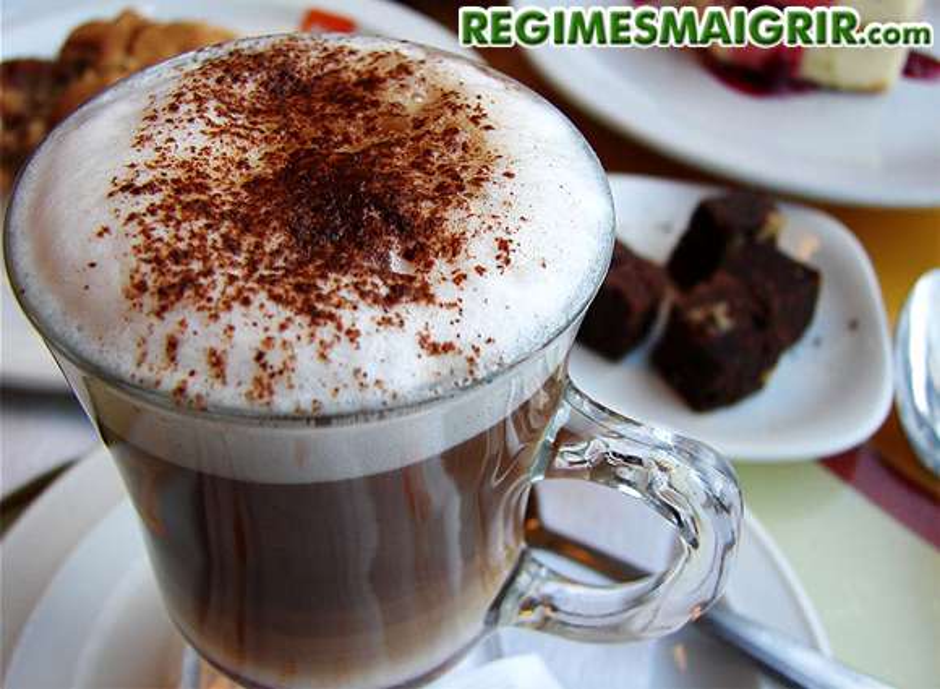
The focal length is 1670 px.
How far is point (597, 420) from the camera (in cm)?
24.6
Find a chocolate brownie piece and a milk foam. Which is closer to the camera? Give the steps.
Chocolate brownie piece: pixel (717, 344), depth: about 35.7 cm
Milk foam: pixel (333, 383), depth: about 20.8 cm
Compare the depths: 20.8 < 35.7
Closer to the camera: milk foam
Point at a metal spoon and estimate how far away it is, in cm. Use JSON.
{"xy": [723, 623], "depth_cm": 28.7}
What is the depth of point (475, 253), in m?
0.218
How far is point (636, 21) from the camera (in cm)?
48.5
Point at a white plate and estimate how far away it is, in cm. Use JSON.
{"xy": [804, 376], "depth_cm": 37.1}
